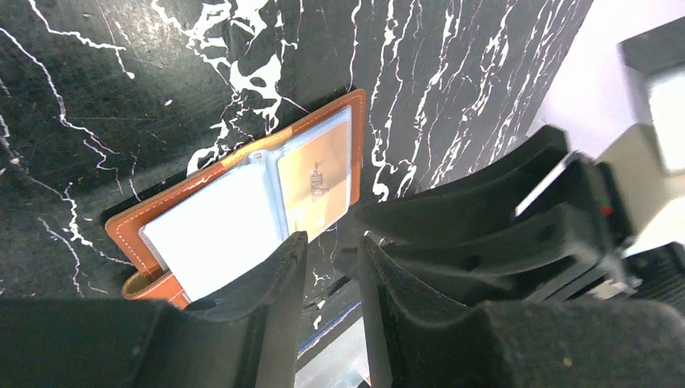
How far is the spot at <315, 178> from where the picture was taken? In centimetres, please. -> 22.5 centimeters
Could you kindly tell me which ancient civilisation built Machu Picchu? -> The Inca
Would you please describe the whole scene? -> An open wallet-like item with a brown border lies on a dark surface with white veins. It has pale panels inside, one of them peach-coloured with a small drawing or print. Black gripper parts fill the bottom of the view, and a dark mechanical device with pale sections reaches in from the right.
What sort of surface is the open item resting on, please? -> A black, marble-patterned surface
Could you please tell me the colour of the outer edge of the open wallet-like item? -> The outer edge is brownish orange.
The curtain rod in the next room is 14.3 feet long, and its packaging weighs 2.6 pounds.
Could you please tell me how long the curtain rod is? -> The curtain rod is 14.3 feet long.
